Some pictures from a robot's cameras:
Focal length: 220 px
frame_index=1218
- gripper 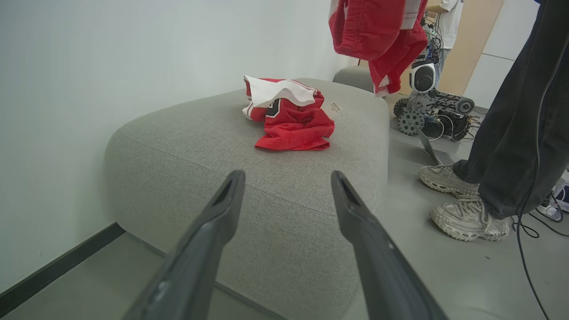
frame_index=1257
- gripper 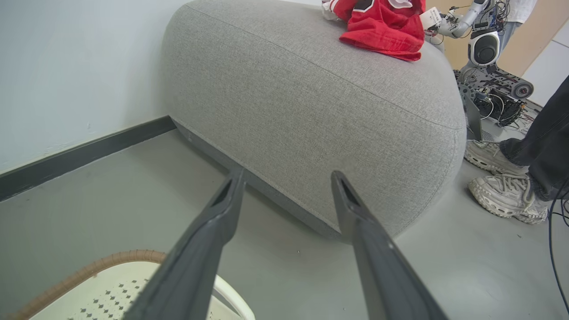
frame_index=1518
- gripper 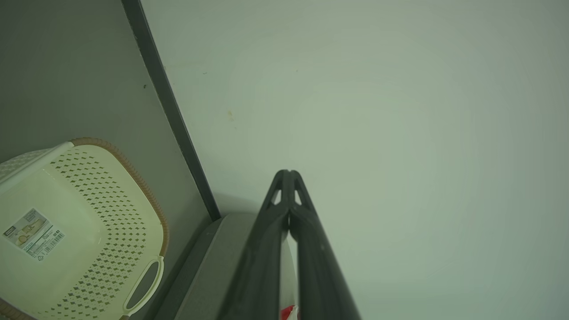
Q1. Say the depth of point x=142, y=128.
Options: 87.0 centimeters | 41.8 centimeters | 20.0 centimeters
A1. 41.8 centimeters

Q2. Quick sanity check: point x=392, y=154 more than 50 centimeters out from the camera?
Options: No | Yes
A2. No

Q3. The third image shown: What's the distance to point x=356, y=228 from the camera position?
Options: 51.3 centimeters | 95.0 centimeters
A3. 51.3 centimeters

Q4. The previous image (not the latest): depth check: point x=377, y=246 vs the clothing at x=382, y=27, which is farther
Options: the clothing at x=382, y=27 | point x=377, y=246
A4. the clothing at x=382, y=27

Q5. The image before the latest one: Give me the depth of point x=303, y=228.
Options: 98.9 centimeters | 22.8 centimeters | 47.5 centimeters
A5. 47.5 centimeters

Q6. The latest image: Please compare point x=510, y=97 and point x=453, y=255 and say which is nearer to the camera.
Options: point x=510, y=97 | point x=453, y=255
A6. point x=510, y=97

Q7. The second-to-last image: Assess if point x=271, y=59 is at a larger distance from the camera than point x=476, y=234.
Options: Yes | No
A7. No

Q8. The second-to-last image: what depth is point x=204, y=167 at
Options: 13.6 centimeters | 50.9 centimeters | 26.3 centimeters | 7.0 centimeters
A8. 50.9 centimeters

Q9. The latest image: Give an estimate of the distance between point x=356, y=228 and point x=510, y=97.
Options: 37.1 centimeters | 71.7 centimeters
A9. 37.1 centimeters

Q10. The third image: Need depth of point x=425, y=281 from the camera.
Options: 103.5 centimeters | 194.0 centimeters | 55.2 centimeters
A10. 55.2 centimeters

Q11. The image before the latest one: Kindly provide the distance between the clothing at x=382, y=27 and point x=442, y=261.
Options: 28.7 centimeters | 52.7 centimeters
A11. 52.7 centimeters

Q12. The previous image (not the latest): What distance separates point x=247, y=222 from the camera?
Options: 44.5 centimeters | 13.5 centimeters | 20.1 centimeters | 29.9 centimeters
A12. 44.5 centimeters

